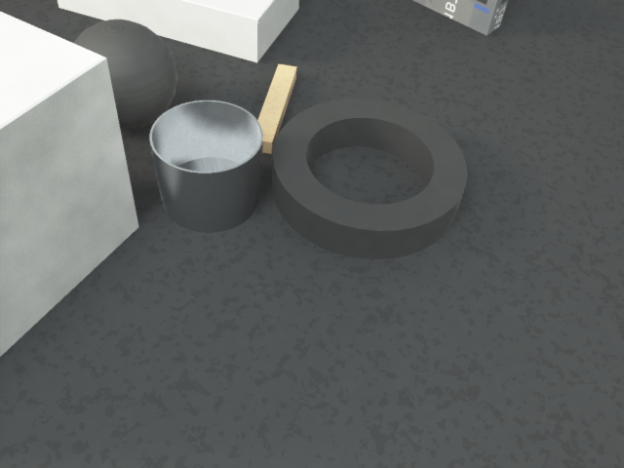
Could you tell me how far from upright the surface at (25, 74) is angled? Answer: 90°
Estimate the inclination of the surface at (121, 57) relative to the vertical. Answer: 53°
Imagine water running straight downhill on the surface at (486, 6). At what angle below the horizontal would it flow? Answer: 90°
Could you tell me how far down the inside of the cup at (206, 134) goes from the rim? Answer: 4.1 centimeters
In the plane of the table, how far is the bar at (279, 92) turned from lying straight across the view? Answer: 80°
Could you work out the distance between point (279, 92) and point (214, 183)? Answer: 13.2 centimeters
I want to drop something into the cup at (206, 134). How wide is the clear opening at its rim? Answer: 5.8 centimeters
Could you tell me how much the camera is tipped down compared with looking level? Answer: 48°
